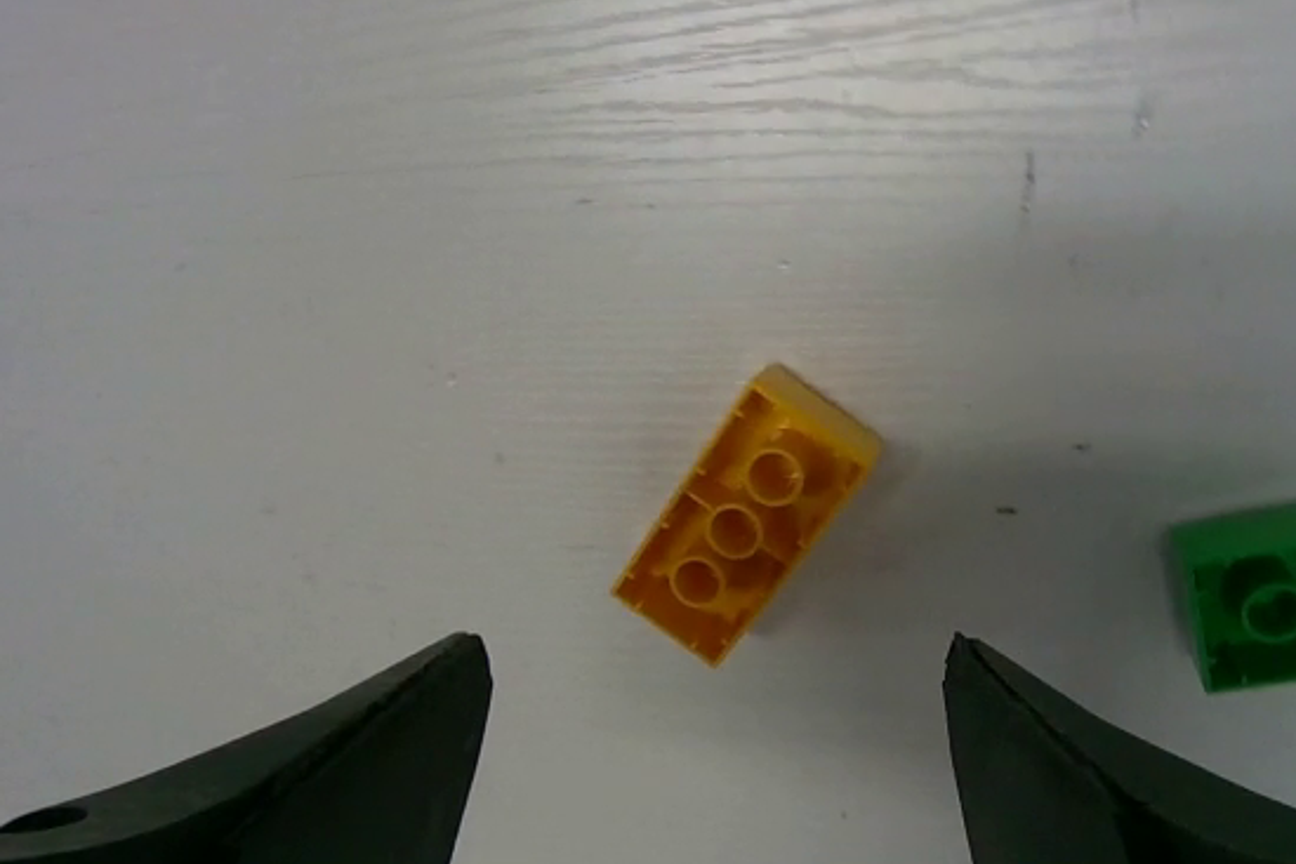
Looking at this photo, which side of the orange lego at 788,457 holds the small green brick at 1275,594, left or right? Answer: right
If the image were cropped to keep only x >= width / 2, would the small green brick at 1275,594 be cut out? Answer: no
